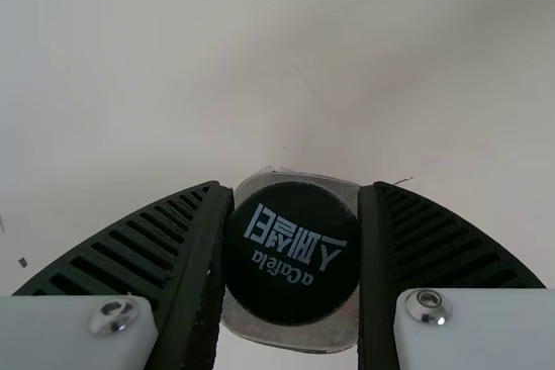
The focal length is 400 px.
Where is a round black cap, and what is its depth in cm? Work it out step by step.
Position in the image: (290, 249)
Opposite edges: (291, 182), (291, 325)
Apparent size = 325 - 182 = 143 px
True size ≈ 3.8 cm
Distance from the camera = focal length × true size / apparent size = 400 × 3.8 / 143 = 10.6 cm
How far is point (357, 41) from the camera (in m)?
0.32
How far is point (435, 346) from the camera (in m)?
0.06
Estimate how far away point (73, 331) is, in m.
0.06
